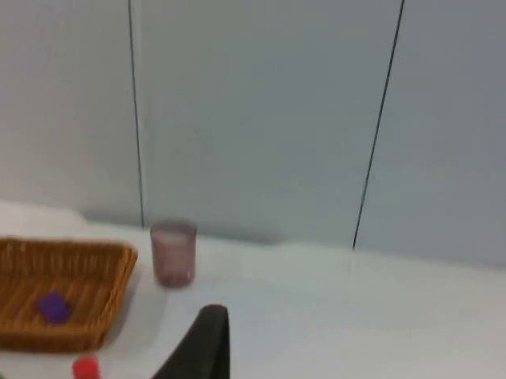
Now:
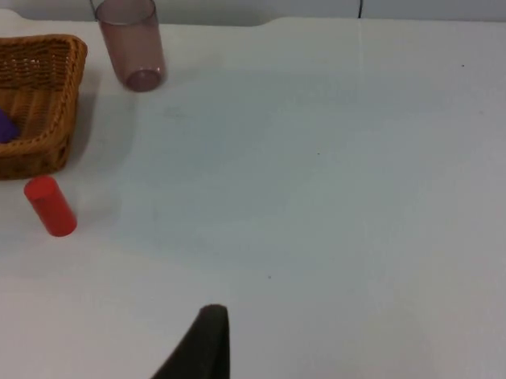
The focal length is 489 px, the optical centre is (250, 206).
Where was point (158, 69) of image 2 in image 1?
[188, 273]
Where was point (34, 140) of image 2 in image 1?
[87, 326]
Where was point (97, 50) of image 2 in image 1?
[141, 251]
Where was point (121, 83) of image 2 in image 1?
[157, 280]
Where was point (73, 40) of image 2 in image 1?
[128, 249]
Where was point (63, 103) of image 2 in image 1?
[114, 298]
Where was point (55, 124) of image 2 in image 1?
[105, 313]
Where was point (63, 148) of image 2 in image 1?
[104, 332]
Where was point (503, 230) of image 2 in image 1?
out of view
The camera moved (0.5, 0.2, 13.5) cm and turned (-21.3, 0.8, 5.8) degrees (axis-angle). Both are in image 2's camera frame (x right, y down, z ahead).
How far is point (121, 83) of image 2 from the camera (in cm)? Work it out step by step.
In image 1: (157, 280)
Lens distortion: small
With the camera's turn undone = (157, 280) rotated by (21.3, -0.8, -5.8) degrees = (148, 106)
Disparity in x = 148 − 121 = 27 px
Pixels from centre = 148 − 250 = -102 px
Depth = (focal length × move right − pixels from centre × move ahead) ÷ disparity = (489 × 0.5 − (-102) × 13.5) ÷ 27 = (244.5 − (-1377)) ÷ 27 = 1621.5 ÷ 27 = 60.1 cm
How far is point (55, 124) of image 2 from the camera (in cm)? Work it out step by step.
In image 1: (105, 313)
Lens distortion: small
With the camera's turn undone = (105, 313) rotated by (21.3, -0.8, -5.8) degrees = (102, 144)
Disparity in x = 102 − 55 = 47 px
Pixels from centre = 102 − 250 = -148 px
Depth = (focal length × move right − pixels from centre × move ahead) ÷ disparity = (489 × 0.5 − (-148) × 13.5) ÷ 47 = (244.5 − (-1998)) ÷ 47 = 2242.5 ÷ 47 = 47.7 cm
